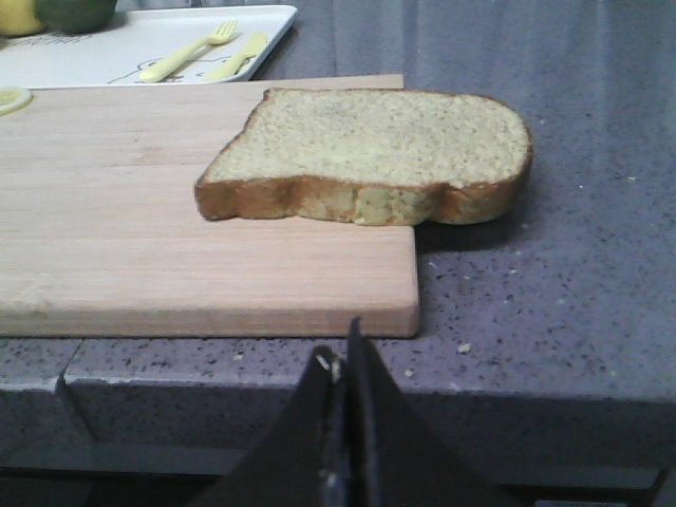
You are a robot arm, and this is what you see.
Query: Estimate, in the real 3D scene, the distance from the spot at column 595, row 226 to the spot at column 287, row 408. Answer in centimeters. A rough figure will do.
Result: About 20 cm
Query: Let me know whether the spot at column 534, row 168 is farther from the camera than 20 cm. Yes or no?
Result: Yes
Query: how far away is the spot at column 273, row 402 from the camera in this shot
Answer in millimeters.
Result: About 176 mm
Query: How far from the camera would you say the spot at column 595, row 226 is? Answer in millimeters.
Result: About 234 mm
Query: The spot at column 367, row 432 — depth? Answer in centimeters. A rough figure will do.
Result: About 8 cm
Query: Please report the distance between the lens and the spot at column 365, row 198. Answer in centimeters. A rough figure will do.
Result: About 21 cm
